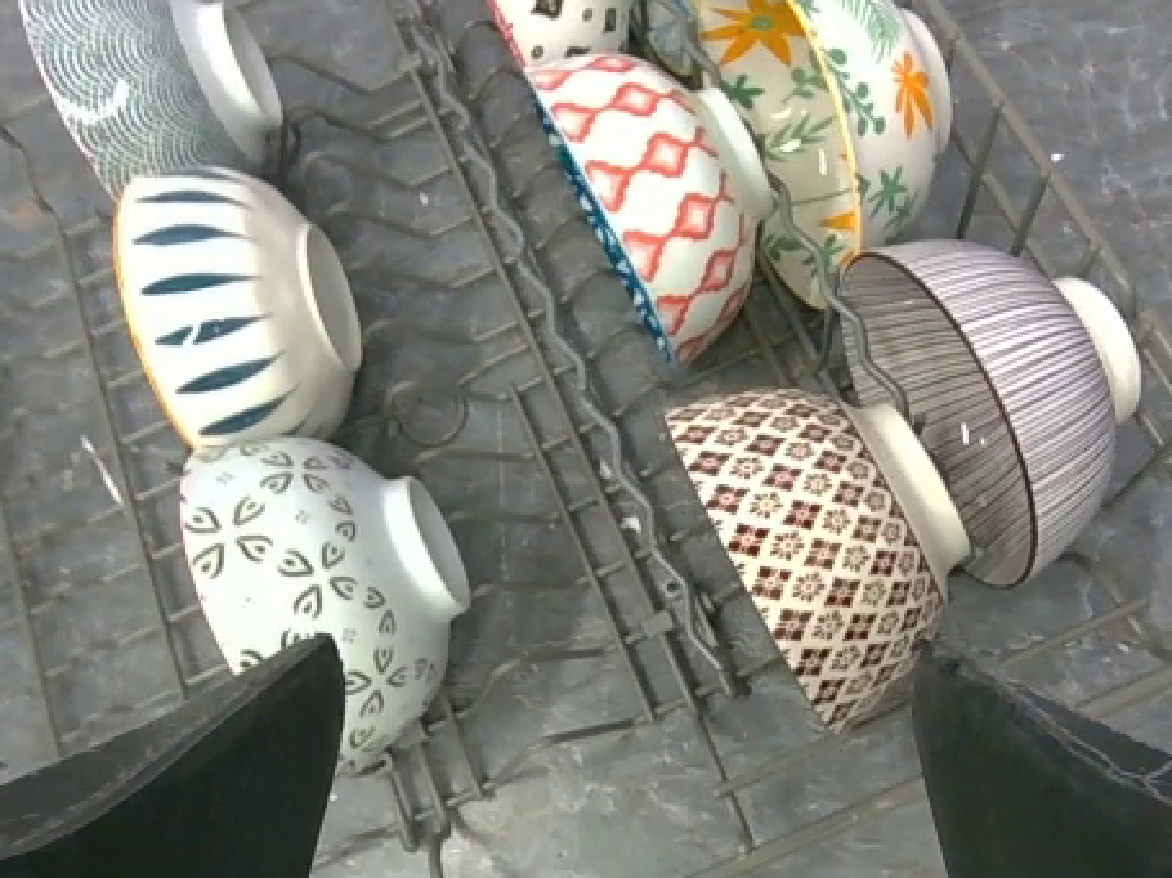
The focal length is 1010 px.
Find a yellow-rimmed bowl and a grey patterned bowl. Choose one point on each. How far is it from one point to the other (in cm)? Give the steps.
Yellow-rimmed bowl: at (833, 73), depth ~ 28.9 cm
Grey patterned bowl: at (1016, 364), depth ~ 25.9 cm
Gap in the image plane ~ 9.9 cm
Depth gap = 28.9 - 25.9 = 3.0 cm
Distance = sqrt(gap in the image plane**2 + depth gap**2) = sqrt(9.9**2 + 3.0**2) = 10.3 cm
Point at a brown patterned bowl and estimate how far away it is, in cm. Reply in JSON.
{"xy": [846, 549], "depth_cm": 26.4}
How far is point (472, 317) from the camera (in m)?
0.428
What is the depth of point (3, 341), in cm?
47.1
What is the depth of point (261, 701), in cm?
11.8
